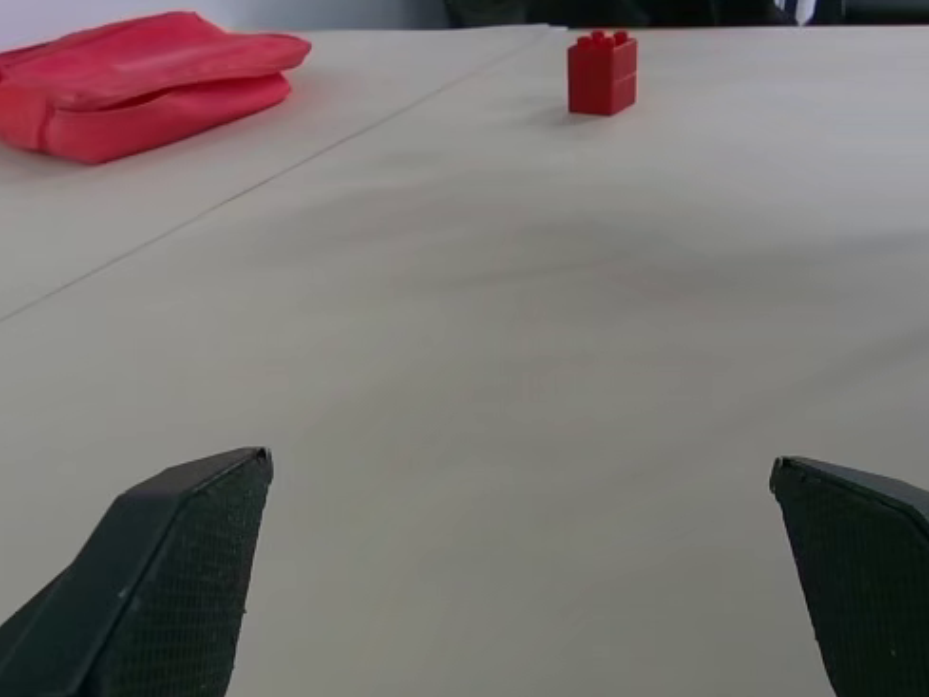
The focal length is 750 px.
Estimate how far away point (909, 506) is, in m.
0.075
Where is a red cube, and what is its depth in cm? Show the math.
Pixel: (601, 75)
Edge pixels: (602, 31), (602, 116)
Size in the image = 116 − 31 = 85 px
True size ≈ 5.2 cm
Distance from the camera = focal length × true size / size in the image = 750 × 5.2 / 85 = 45.9 cm
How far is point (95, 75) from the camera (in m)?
0.544
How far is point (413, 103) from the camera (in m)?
0.587
